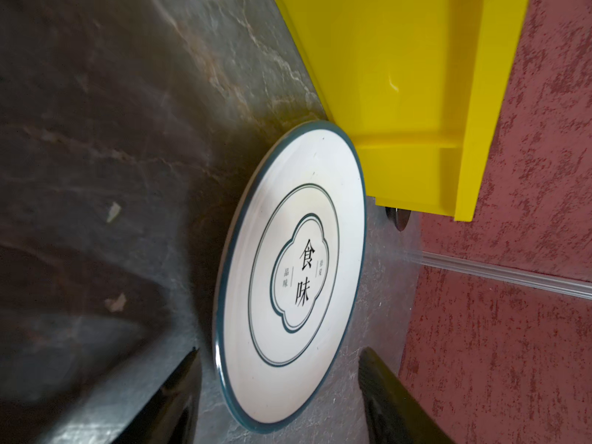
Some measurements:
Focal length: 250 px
(1) Depth ordering question: the spot at pixel 358,107 in front of the spot at pixel 170,430 relative to the camera?
Solution: No
(2) Depth ordering question: the spot at pixel 351,337 in front of the spot at pixel 346,260 relative to the camera?
Solution: No
(3) Depth ordering question: the spot at pixel 158,30 in front of the spot at pixel 439,328 relative to the camera?
Solution: Yes
